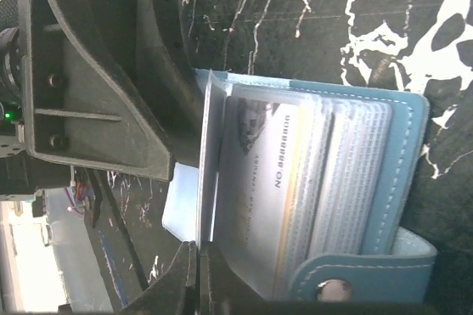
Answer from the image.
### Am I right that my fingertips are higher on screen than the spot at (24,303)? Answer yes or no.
Yes

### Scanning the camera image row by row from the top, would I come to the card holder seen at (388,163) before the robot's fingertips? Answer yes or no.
Yes

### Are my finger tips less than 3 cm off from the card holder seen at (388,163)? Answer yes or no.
No

